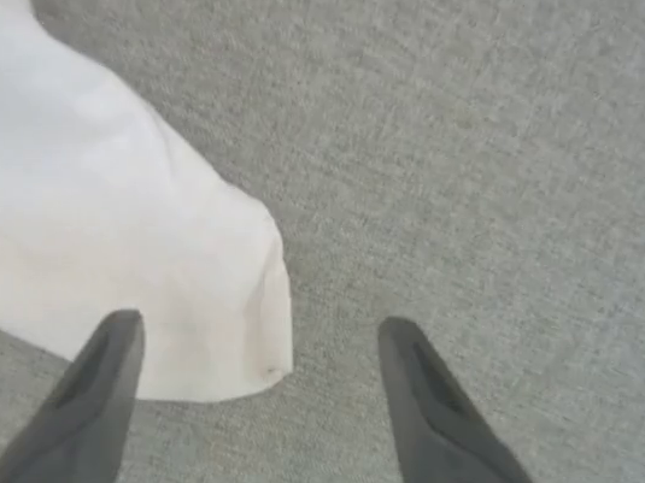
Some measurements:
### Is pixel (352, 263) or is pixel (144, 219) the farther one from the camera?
Pixel (352, 263), I'd say.

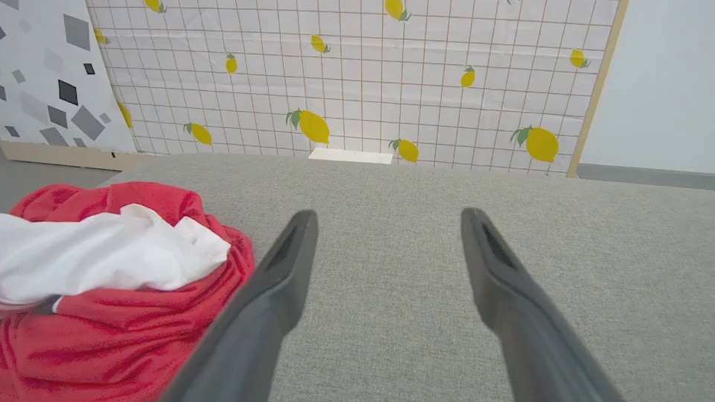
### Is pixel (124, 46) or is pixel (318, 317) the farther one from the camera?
Pixel (124, 46), I'd say.

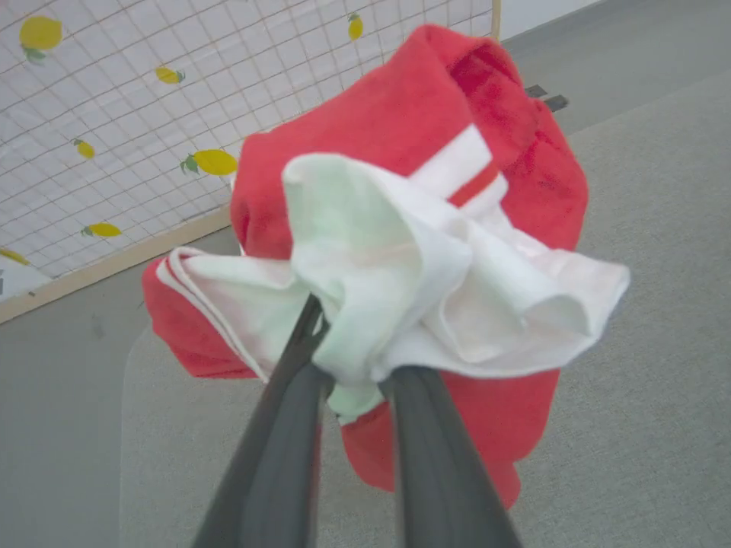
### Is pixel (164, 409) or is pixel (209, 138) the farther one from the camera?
Pixel (209, 138), I'd say.

